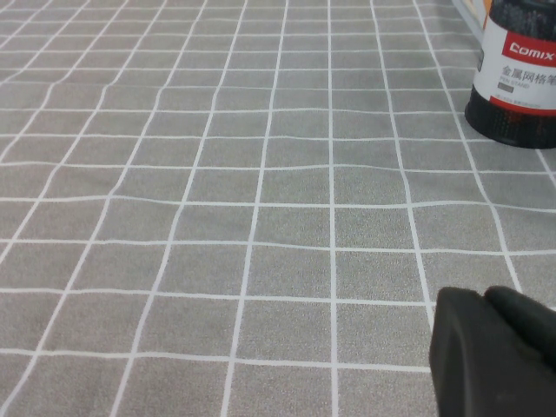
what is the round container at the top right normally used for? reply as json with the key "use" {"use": "holding pens and pencils"}
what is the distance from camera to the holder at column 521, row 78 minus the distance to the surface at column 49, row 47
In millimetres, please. -231mm
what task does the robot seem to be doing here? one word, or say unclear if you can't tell unclear
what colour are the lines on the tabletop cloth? white
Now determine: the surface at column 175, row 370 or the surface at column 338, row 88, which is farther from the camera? the surface at column 338, row 88
